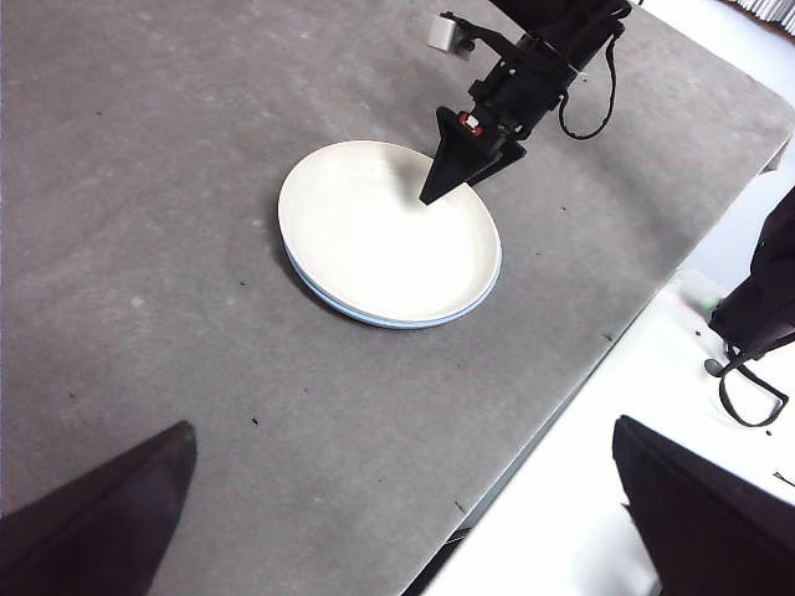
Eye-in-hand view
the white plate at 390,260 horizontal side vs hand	Left.
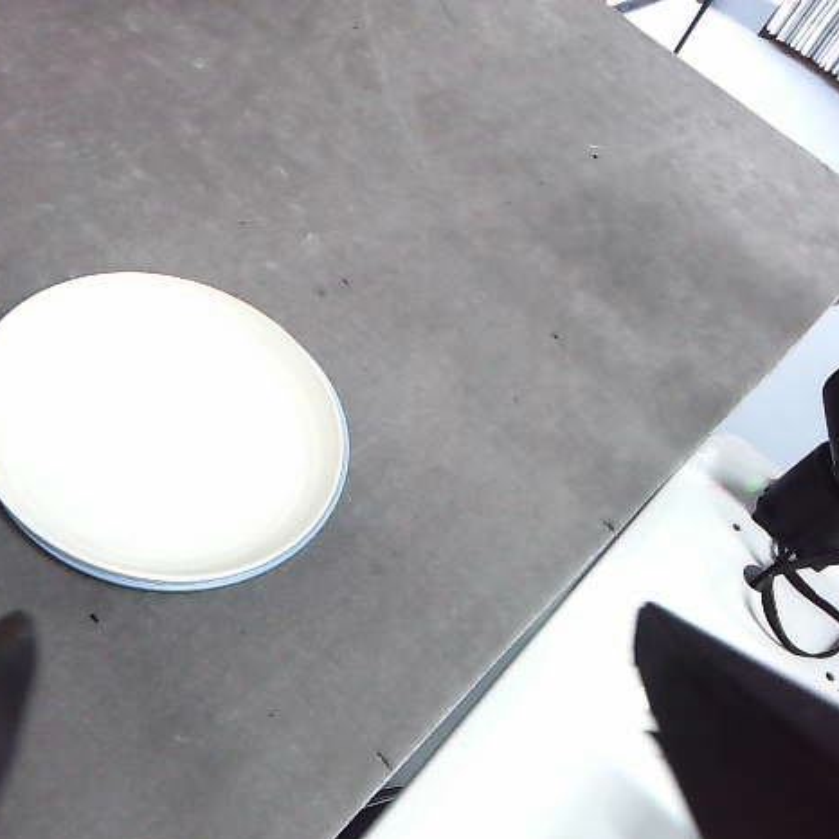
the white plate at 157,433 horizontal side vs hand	Left.
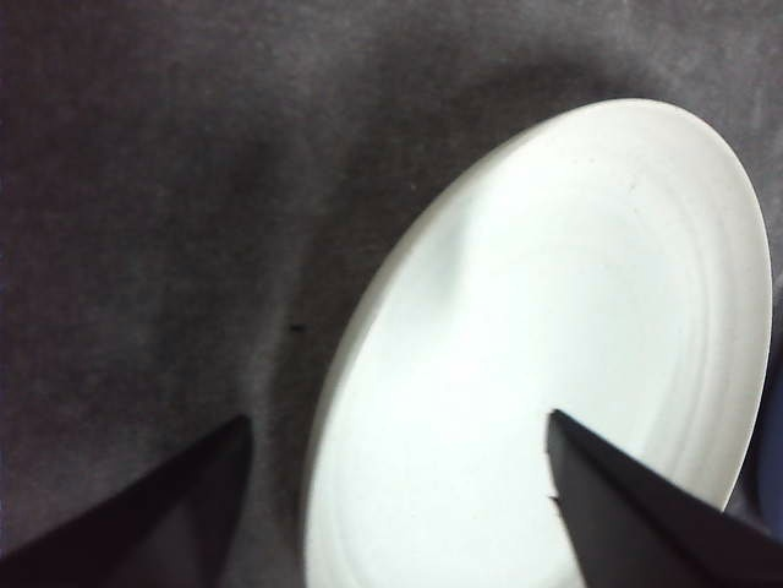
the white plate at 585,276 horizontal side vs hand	Right.
